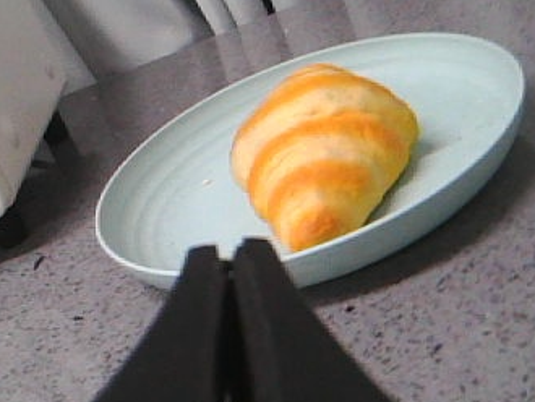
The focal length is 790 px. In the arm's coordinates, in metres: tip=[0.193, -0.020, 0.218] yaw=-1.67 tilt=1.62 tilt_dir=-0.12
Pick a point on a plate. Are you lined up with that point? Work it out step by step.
Plate: pixel (195, 198)
Where the gripper would land if lowered straight down: below the image
Offset right in the image ~ -0.060 m
Offset up in the image ~ 0.258 m
Image right, in the arm's axes = (cos(yaw), sin(yaw)) = (cos(-1.67), sin(-1.67)) = (-0.099, -0.995)
Image up, in the arm's axes = (-sin(yaw), cos(yaw)) = (0.995, -0.099)
Move = offset right * image right + offset up * image up = -0.060 * (-0.099, -0.995) + 0.258 * (0.995, -0.099) = (0.263, 0.034) m
Target = tip + move = (0.193, -0.020) + (0.263, 0.034) = (0.456, 0.014) m
Length of the move = sqrt(0.263**2 + 0.034**2) = 0.265 m
Lined up (within 0.02 m)? 0.265 >= 0.02, so no
